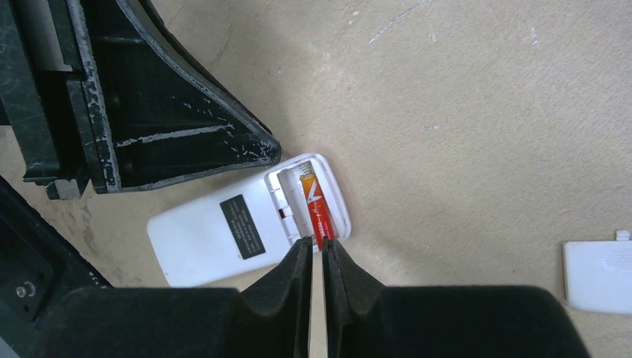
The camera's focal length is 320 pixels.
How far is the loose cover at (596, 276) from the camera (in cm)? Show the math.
True span: about 3.4 cm
Endpoints: (596, 241), (596, 312)
Apparent span = 312 - 241 = 71 px
Depth = focal length * true span / apparent span = 320 * 3.4 / 71 = 15.3 cm
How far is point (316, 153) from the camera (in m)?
0.181
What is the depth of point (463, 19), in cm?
15.7
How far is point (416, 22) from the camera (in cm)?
16.4
